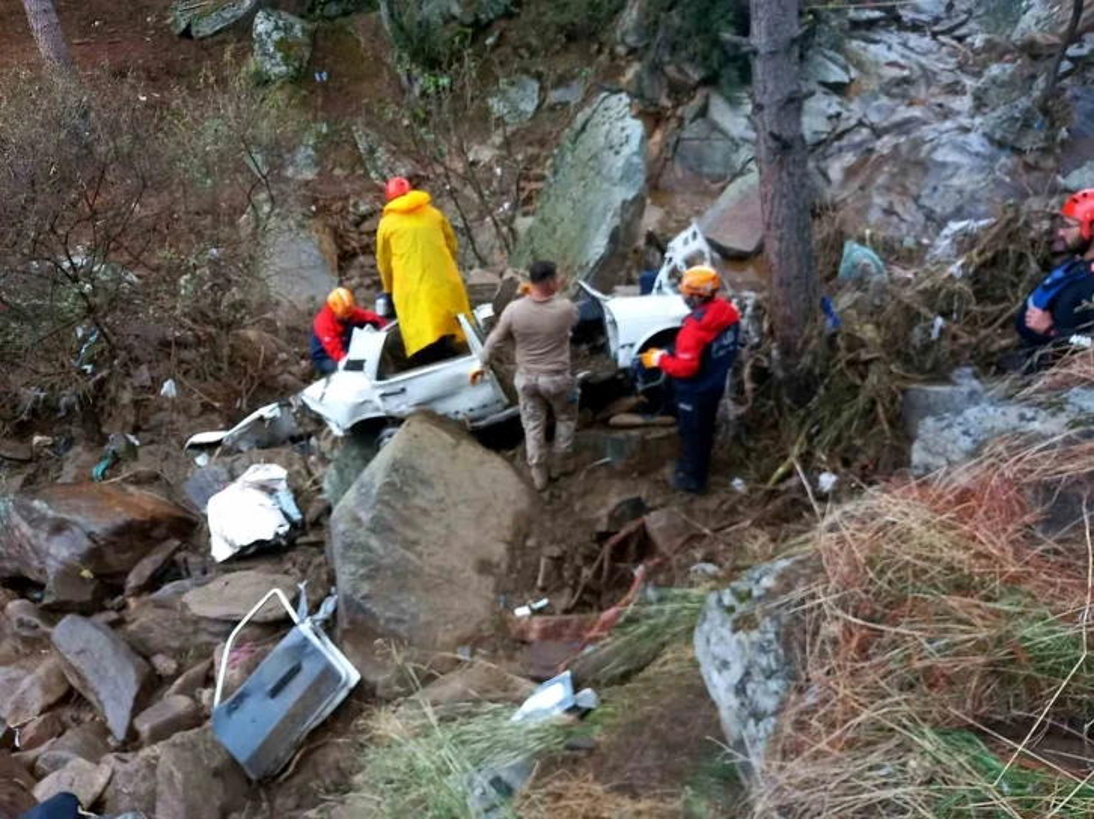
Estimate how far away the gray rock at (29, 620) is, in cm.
672.3
